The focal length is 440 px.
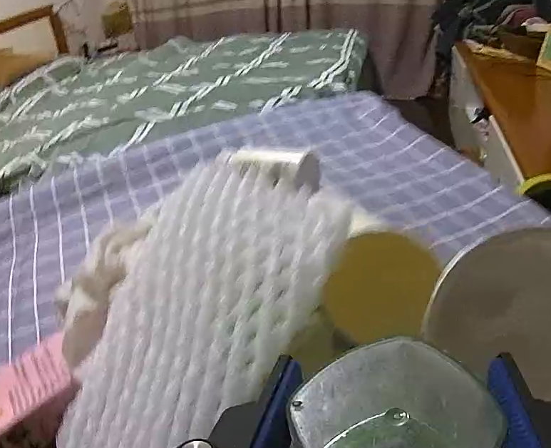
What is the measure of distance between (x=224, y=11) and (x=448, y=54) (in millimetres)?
1684

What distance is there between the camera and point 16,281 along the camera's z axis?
1.077 feet

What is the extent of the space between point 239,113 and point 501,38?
4.429 ft

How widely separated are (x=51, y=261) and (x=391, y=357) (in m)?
0.331

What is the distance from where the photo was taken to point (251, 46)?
1.941 metres

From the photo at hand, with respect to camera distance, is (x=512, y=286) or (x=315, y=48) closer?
(x=512, y=286)

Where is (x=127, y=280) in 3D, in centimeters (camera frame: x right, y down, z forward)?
(-6.7, 2.4, 18.8)

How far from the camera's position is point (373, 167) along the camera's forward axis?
407 mm

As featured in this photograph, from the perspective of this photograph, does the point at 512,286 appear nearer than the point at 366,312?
Yes

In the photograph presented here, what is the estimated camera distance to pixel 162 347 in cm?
16.2

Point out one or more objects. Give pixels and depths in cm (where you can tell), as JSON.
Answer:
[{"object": "pink box", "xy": [12, 407]}, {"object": "white bottle", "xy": [279, 168]}, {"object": "clear glass cup", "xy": [396, 444]}, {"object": "white foam net sleeve", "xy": [207, 282]}, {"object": "yellow round lid", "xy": [383, 285], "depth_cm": 20.0}, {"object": "grey round lid", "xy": [517, 310], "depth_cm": 16.4}]

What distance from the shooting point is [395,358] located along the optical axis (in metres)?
0.103

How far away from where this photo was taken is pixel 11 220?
0.395 metres

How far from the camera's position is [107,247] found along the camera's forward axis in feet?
0.714

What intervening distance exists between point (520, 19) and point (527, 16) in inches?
1.70

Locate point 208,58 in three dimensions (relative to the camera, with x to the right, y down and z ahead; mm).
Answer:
(-322, -717, 1828)

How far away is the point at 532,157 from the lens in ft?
2.587

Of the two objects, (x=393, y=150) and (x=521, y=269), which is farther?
(x=393, y=150)
